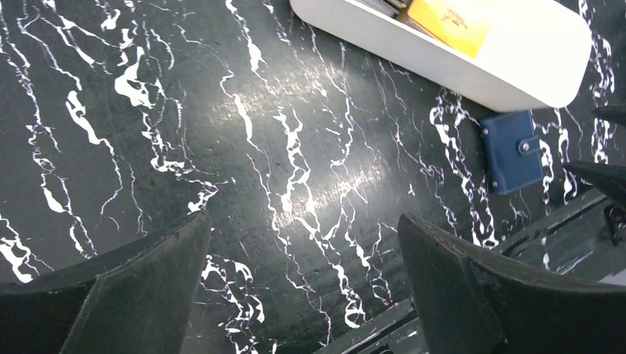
hand right of the wallet? Answer yes or no. Answer: no
Along the camera's axes, how far is it from the wallet near (x=509, y=138) to the white tray near (x=523, y=75) in each of left/right, up/down and forward/back? Measure in centimetres. A rough figure will do. Answer: right: 2 cm, up: 9 cm, forward: 1 cm
